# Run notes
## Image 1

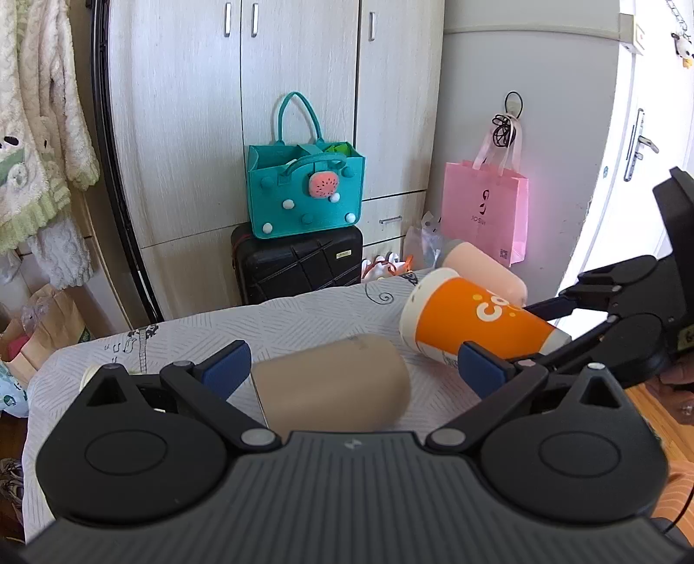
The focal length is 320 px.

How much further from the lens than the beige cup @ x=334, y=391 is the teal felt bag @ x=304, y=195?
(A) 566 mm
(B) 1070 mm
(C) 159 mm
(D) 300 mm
A

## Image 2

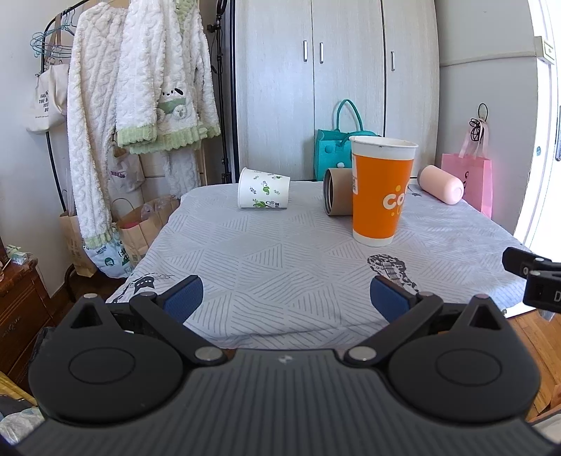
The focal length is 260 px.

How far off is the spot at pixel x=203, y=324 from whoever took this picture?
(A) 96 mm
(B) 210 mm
B

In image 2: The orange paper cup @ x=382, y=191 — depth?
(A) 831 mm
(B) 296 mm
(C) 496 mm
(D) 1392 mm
B

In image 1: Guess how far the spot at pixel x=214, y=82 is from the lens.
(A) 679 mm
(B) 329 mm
A

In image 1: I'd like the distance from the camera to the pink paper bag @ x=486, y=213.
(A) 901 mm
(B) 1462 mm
A

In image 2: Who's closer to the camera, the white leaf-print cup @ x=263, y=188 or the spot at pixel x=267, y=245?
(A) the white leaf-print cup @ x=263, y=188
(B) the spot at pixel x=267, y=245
B

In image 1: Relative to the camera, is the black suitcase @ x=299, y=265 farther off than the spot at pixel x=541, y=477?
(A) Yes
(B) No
A

